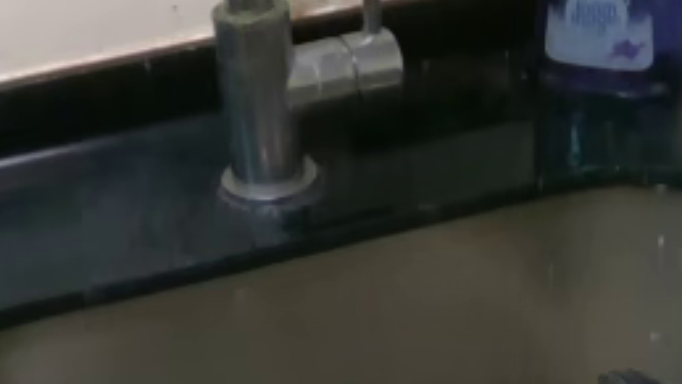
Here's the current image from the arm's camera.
Question: What's the camera's distance to point <204, 314>?
Answer: Around 412 millimeters

Question: Measure point <204, 314> to point <583, 319>, straight line.
Answer: Around 200 millimeters

Question: Of point <396, 219> and point <551, 61>, which one is farther from the camera?
Answer: Point <551, 61>

Question: Point <206, 174> and point <551, 61>: distance?
Answer: Around 228 millimeters

Question: Depth estimate for point <206, 174>, please.
Answer: Around 465 millimeters

